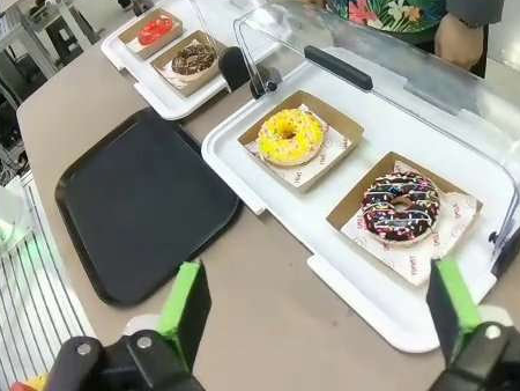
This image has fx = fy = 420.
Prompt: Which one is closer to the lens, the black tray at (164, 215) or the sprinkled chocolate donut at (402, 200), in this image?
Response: the sprinkled chocolate donut

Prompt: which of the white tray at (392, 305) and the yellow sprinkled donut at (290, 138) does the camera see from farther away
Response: the yellow sprinkled donut

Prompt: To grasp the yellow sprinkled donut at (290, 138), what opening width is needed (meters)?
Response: 0.087 m

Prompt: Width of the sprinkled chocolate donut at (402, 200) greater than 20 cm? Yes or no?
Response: no

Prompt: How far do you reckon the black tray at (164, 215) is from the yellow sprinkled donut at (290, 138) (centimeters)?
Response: 22.1 cm

